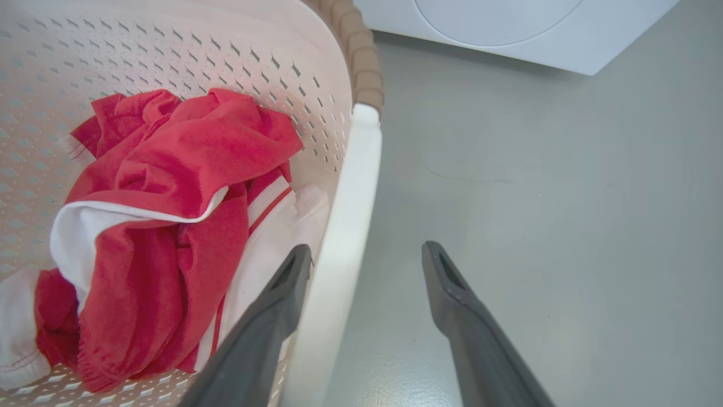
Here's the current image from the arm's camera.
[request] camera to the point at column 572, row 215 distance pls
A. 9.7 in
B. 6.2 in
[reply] A.
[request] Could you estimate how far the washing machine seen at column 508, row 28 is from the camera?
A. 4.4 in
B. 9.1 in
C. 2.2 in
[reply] B.
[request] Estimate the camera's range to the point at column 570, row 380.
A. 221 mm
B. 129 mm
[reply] A.
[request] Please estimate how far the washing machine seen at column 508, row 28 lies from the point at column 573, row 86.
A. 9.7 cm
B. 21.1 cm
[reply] A.
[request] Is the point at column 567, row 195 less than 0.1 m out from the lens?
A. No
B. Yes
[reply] A.
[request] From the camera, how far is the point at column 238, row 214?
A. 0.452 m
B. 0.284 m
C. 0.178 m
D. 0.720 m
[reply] C.
